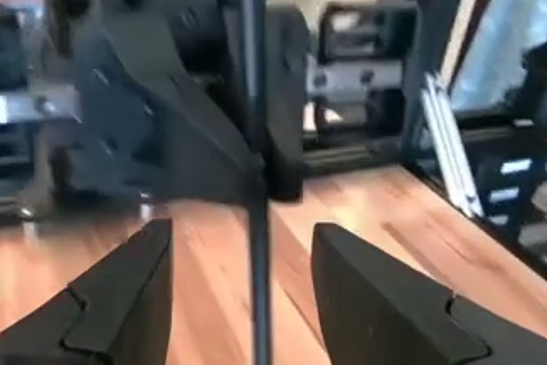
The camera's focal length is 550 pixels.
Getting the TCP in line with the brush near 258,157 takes 0.4 cm right and 1.2 cm up.
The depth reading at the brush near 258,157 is 13.0 cm.
